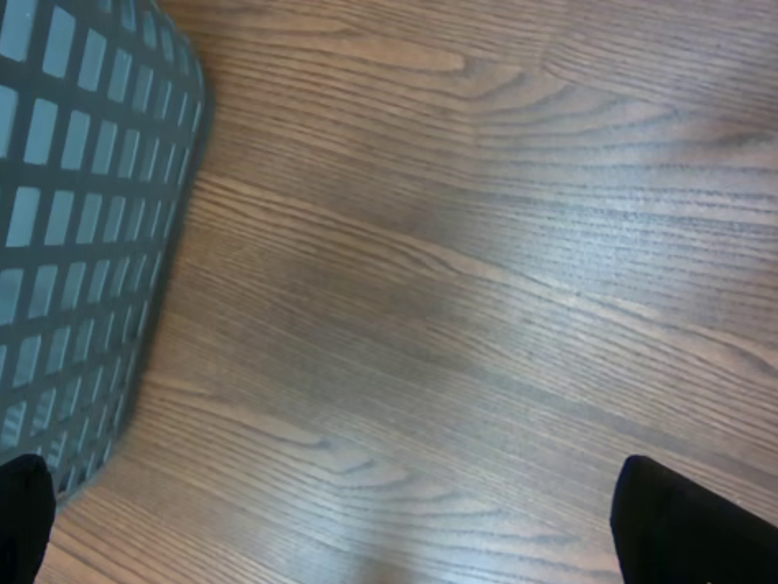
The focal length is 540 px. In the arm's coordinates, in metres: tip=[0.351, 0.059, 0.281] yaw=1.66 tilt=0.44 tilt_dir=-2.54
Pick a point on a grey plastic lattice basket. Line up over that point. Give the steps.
Grey plastic lattice basket: at (18, 129)
Going straight down, the gripper lands at: (414, 314)
Gap right in the picture: about -0.140 m
Gap up in the picture: about 0.090 m
Picture right, in the arm's axes = (cos(yaw), sin(yaw)) = (cos(1.66), sin(1.66)) = (-0.089, 0.996)
Picture up, in the arm's axes = (-sin(yaw), cos(yaw)) = (-0.996, -0.089)
Move = gap right * picture right + gap up * picture up = -0.140 * (-0.089, 0.996) + 0.090 * (-0.996, -0.089) = (-0.077, -0.147) m
Goal = tip + move = (0.351, 0.059) + (-0.077, -0.147) = (0.274, -0.088) m
Distance to move = sqrt((-0.077)^2 + (-0.147)^2) = 0.166 m
Lined up to begin with (within 0.02 m)? 0.166 >= 0.02, so no
